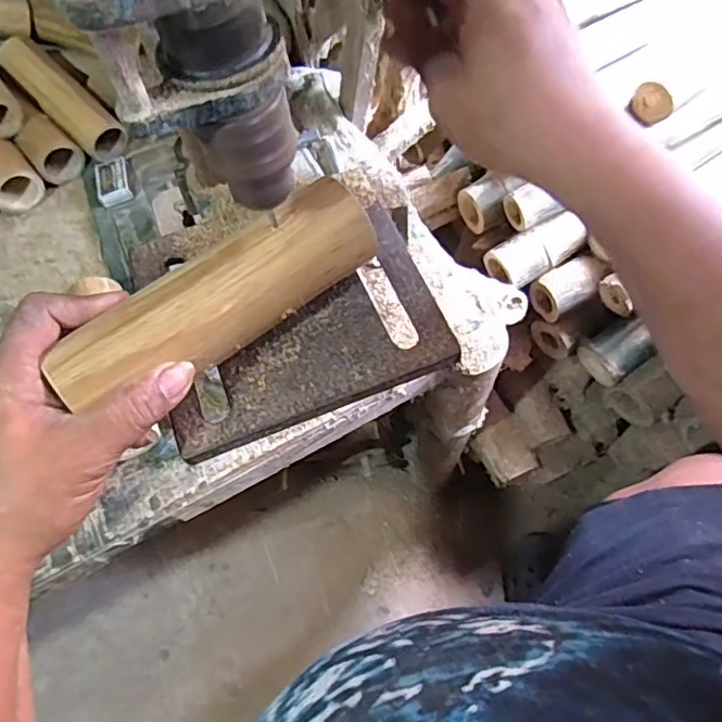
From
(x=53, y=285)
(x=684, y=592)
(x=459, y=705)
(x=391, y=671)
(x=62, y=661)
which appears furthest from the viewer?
(x=62, y=661)

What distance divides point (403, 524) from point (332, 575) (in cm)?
14.3

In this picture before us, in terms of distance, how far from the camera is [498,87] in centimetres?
28.2

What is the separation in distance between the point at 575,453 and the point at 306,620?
49.8cm

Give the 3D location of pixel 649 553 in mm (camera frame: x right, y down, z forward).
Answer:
(245, 163, 526)

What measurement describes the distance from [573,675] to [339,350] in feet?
0.685

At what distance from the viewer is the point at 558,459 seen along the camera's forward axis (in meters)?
0.915

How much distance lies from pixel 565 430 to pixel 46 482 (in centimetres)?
73.1

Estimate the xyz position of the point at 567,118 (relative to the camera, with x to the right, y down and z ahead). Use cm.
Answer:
(9.1, -10.7, 27.3)

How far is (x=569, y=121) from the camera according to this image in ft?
0.895

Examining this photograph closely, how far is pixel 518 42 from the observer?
10.77 inches

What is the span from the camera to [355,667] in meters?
0.367

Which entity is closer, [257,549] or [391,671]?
[391,671]

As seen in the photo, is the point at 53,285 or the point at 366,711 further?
the point at 53,285

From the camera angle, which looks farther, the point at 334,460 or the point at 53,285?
the point at 334,460

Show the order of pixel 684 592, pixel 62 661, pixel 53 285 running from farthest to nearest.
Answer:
1. pixel 62 661
2. pixel 53 285
3. pixel 684 592

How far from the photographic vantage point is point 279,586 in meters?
1.008

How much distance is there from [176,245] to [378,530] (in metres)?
0.753

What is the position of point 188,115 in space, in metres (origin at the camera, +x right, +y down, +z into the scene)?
(-0.063, -0.090, 0.225)

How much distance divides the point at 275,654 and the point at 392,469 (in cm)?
34.6

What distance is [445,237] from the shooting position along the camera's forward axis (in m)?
0.911

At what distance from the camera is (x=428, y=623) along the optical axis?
38.5 centimetres

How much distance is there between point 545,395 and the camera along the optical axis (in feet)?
2.887
